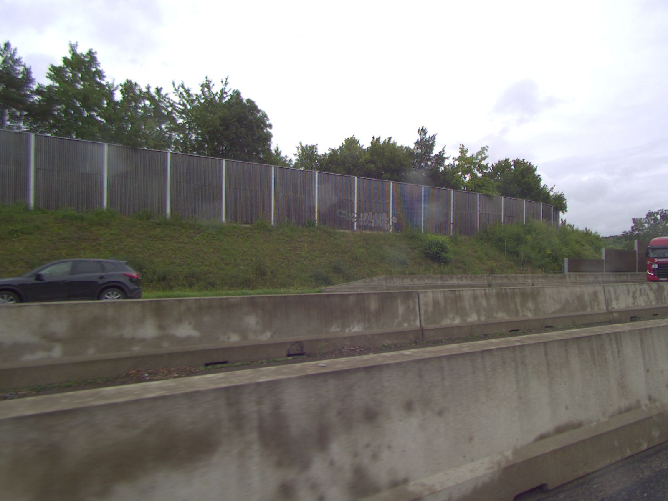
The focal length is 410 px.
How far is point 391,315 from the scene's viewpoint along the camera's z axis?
7085 mm

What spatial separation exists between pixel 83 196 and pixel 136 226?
4249 mm

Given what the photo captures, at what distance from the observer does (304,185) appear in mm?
36101

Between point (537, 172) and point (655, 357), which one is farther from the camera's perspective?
point (537, 172)

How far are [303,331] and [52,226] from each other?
25342mm

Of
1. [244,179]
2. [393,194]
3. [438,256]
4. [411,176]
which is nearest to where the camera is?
[244,179]

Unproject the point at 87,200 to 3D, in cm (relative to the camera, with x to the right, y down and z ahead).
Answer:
(-1665, -326, 2871)

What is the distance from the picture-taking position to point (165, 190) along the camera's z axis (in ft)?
101

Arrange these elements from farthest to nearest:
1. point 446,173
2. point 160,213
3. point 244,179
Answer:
point 446,173, point 244,179, point 160,213

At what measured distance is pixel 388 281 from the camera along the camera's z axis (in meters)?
25.8

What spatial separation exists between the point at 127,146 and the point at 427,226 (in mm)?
27776

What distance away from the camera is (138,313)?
17.4 ft

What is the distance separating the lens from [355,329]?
666 centimetres

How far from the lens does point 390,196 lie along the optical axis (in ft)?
132

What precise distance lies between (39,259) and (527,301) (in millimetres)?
24485

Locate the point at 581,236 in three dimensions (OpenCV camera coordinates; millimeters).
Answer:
(34761, -1948, 56063)

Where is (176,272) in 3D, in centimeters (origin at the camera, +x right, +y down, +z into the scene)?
(-551, 72, 1471)

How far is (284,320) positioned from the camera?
6187 mm

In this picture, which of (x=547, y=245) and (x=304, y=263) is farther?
(x=547, y=245)

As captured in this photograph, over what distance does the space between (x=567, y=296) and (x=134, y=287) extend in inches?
506

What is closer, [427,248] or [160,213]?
[160,213]

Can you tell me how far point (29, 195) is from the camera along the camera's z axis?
1074 inches

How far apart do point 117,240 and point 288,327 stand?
23.8m
